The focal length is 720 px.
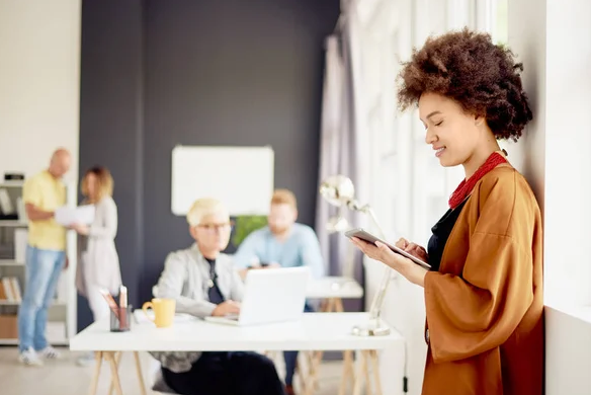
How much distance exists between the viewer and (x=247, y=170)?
6.86 m

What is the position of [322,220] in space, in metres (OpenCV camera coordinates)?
(0.23, 0.19, 6.18)

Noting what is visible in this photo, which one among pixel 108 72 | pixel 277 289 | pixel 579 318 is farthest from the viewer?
pixel 108 72

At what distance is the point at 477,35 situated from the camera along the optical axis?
187 cm

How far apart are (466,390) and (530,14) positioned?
3.29 ft

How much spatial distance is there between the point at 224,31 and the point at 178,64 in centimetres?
54

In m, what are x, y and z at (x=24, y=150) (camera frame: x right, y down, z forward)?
(-2.45, -0.43, 6.56)

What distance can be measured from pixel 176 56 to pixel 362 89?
237cm

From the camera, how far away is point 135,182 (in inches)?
254

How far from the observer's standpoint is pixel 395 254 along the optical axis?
1.85 m

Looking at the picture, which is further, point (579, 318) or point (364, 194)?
point (364, 194)

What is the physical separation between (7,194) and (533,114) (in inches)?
215

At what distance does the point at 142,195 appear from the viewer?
6697 millimetres

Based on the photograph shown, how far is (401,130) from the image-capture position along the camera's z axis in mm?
4191

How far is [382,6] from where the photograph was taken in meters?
5.00

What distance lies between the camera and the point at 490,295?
166 cm

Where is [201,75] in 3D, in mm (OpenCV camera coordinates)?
(-890, -1160, 6894)

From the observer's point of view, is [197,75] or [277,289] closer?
[277,289]

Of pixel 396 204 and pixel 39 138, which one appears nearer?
pixel 396 204

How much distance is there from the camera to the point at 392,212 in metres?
4.67

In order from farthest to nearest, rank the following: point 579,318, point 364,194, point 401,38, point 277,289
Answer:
1. point 364,194
2. point 401,38
3. point 277,289
4. point 579,318

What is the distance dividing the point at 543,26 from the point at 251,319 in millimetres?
1658

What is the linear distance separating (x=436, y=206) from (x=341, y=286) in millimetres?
1063
